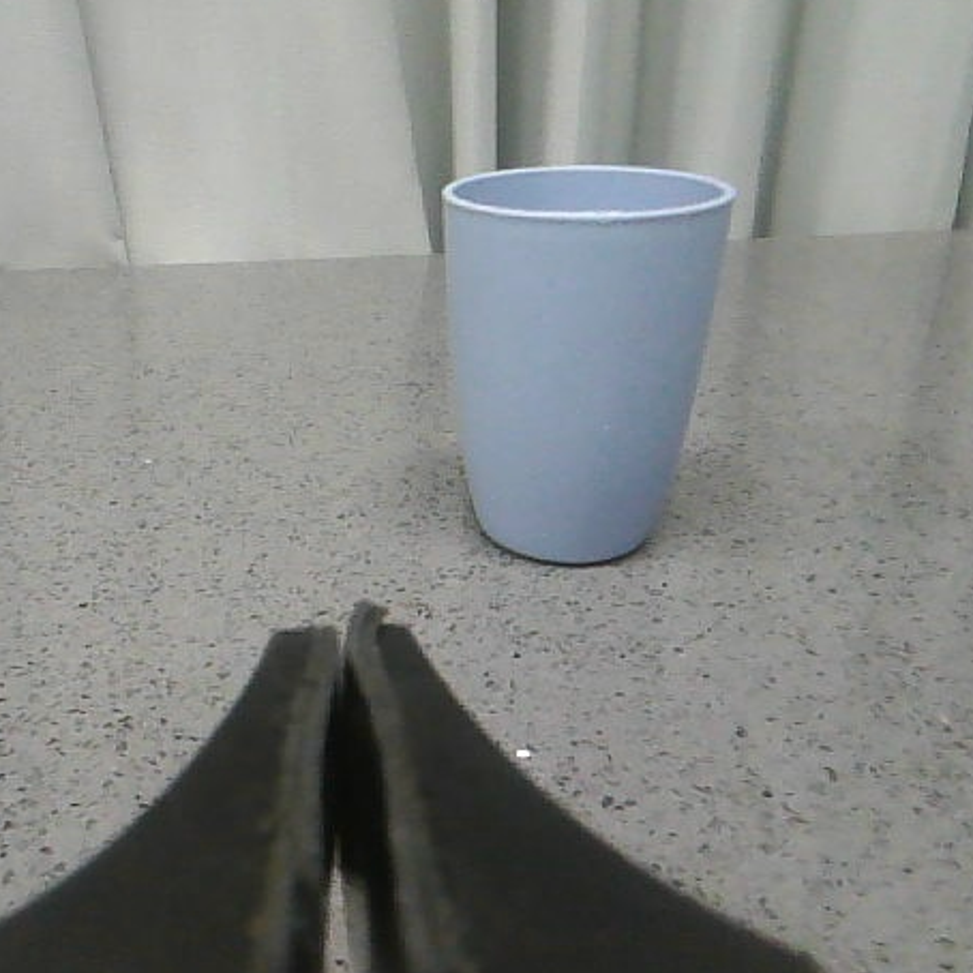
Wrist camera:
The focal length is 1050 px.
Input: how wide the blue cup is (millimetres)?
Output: 67 mm
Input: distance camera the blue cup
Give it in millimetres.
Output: 260 mm
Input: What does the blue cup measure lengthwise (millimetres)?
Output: 120 mm
